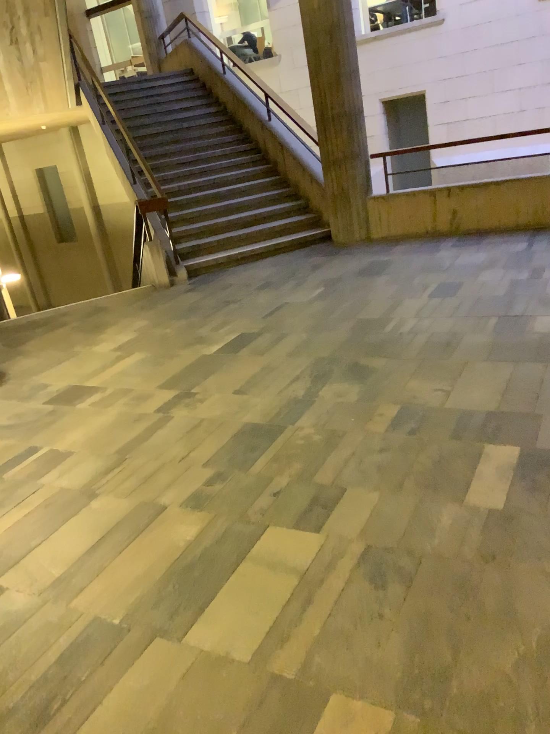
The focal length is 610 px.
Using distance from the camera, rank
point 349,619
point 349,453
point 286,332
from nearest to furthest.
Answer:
point 349,619, point 349,453, point 286,332

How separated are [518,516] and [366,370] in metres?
1.59

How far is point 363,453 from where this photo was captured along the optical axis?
109 inches

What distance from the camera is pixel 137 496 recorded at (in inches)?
109

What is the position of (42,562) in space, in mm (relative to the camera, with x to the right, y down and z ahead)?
(-921, 809, 2432)

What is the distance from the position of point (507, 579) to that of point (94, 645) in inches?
52.2

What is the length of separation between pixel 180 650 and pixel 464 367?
2.24 meters

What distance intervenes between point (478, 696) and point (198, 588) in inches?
38.2

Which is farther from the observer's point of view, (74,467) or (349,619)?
(74,467)

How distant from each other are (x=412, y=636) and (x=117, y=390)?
9.12 ft

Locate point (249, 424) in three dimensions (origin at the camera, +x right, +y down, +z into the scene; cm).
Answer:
(-13, 35, 325)

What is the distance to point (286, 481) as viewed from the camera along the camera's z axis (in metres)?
2.66

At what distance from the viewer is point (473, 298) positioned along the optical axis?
14.8ft

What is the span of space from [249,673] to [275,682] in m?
0.09

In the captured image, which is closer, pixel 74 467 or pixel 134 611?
pixel 134 611

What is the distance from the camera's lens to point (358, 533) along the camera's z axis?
7.34 feet

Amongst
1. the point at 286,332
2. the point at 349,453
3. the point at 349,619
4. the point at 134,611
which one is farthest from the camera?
the point at 286,332

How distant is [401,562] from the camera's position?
2.06 meters

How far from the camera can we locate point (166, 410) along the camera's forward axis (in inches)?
142

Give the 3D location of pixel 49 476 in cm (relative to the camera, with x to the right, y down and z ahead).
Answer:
(-114, 59, 310)

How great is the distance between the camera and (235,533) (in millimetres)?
2373

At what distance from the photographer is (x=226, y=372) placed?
401cm
